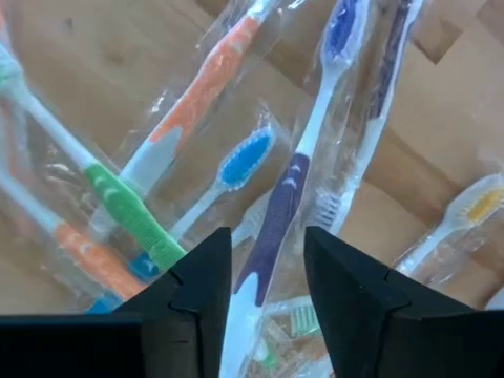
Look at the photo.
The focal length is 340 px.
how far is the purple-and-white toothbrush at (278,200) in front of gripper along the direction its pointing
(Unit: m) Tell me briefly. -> 0.030 metres.
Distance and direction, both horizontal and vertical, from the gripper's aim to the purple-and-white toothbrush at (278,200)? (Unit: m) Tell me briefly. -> The offset is 0.003 metres to the right and 0.003 metres up.
